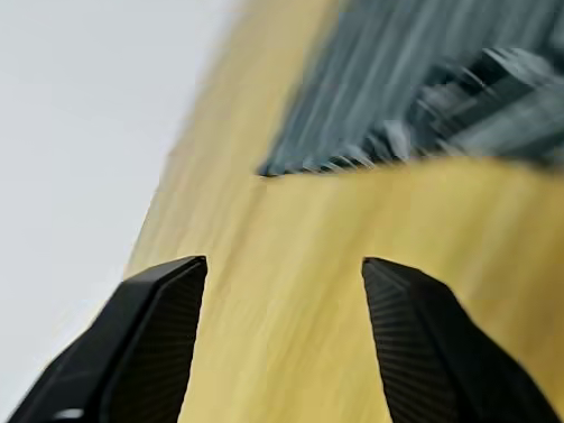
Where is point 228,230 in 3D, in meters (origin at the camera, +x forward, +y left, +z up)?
(0.429, 0.069, -0.025)

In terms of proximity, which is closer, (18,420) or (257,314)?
(18,420)

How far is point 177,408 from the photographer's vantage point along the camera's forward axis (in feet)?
0.248

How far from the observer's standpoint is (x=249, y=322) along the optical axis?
321mm

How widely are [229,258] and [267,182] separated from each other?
0.101 meters

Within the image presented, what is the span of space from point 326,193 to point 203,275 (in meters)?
0.218

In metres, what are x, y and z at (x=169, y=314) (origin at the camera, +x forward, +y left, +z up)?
(0.071, 0.024, -0.022)

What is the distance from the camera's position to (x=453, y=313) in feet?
0.215

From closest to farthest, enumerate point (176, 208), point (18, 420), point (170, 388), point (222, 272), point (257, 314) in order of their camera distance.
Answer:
point (18, 420) → point (170, 388) → point (257, 314) → point (222, 272) → point (176, 208)

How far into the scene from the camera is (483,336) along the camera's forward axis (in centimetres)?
6.1

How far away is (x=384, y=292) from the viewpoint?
83 mm

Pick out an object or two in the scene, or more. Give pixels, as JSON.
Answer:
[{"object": "pale backdrop", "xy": [21, 75]}, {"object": "shirt", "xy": [491, 42]}]

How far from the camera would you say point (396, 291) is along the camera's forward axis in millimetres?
75

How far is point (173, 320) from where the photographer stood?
7.3 centimetres

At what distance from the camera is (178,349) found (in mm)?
77

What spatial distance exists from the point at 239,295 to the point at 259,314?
47 mm

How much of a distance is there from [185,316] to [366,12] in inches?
15.47

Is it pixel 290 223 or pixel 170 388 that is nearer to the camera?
pixel 170 388
